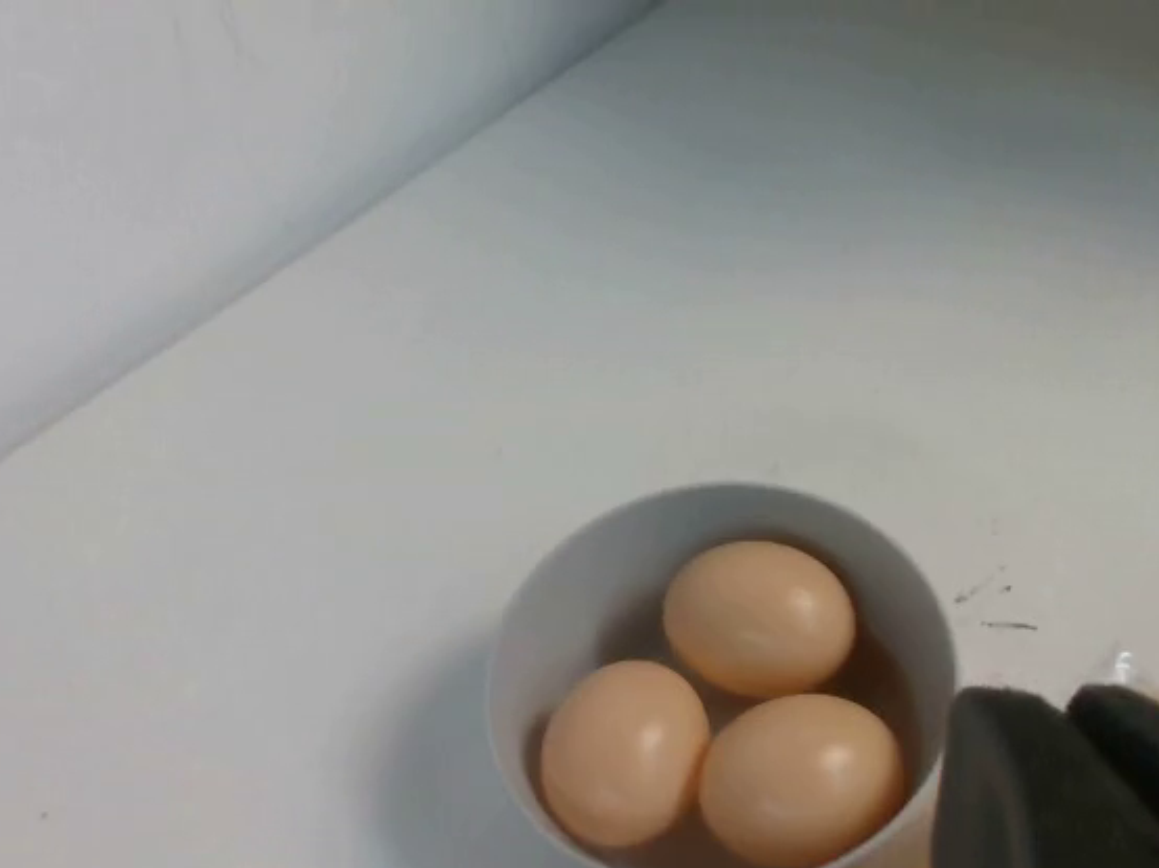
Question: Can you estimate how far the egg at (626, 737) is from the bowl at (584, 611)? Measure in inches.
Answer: 1.9

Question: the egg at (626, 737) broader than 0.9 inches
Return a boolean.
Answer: true

